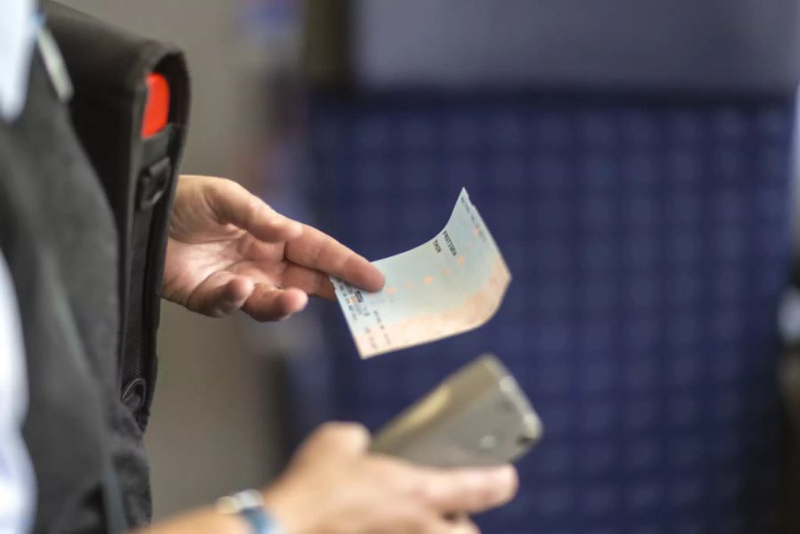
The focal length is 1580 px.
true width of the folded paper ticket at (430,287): 6.7 centimetres.
